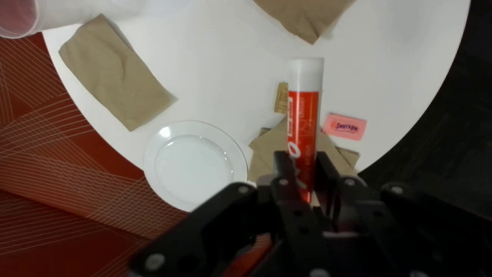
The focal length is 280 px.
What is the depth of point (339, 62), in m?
0.40
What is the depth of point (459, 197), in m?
1.32
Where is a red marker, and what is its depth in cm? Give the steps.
Position in the image: (306, 111)
Endpoints: (287, 128), (317, 131)
Size in pixels = √((317 - 287)² + (131 - 128)²) = 30 px
True size ≈ 1.6 cm
Distance = focal length · true size / size in pixels = 280 · 1.6 / 30 = 14.9 cm
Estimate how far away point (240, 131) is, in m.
0.46
